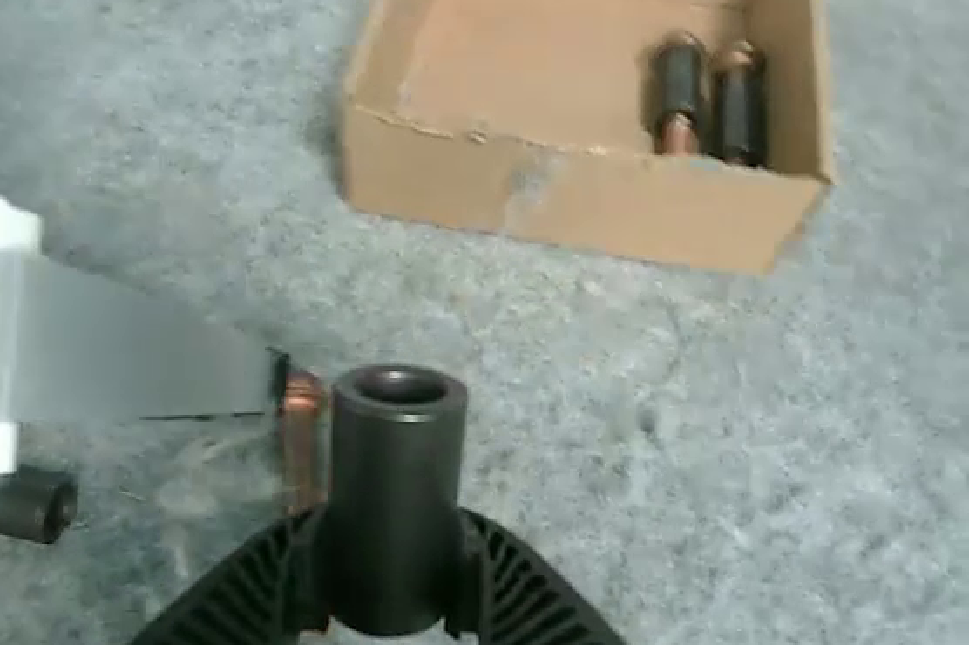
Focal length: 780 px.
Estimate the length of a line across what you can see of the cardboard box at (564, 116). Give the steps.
True size ~ 15.0 cm
Opposite edges: (344, 116), (828, 116)
Apparent size = 828 - 344 = 484 px
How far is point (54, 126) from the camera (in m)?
0.299
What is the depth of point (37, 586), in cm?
21.6
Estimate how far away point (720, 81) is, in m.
0.307
